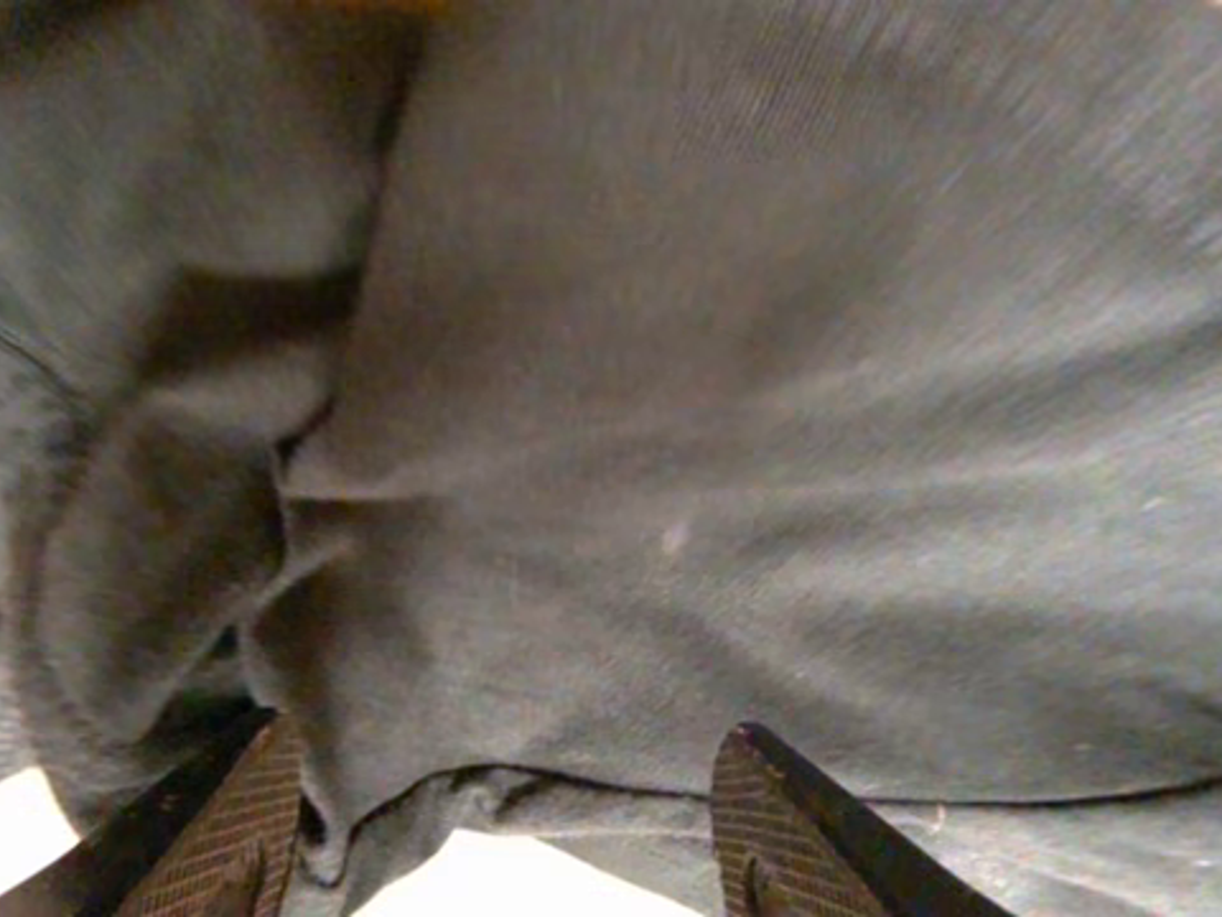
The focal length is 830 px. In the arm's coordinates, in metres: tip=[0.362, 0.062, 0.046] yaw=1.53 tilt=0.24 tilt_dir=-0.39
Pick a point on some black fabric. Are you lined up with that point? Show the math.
Black fabric: at (665, 368)
Where the gripper would land: (535, 459)
Error right in the image ≈ 0.019 m
Error up in the image ≈ 0.019 m
Image right, in the arm's axes = (cos(yaw), sin(yaw)) = (cos(1.53), sin(1.53)) = (0.041, 0.999)
Image up, in the arm's axes = (-sin(yaw), cos(yaw)) = (-0.999, 0.041)
Move = error right × image right + error up × image up = 0.019 × (0.041, 0.999) + 0.019 × (-0.999, 0.041) = (-0.018, 0.020) m
Target = tip + move = (0.362, 0.062) + (-0.018, 0.020) = (0.344, 0.082) m
Distance to move = √((-0.018)² + 0.020²) = 0.027 m
Lined up (within 0.02 m)? 0.027 ≥ 0.02, so no
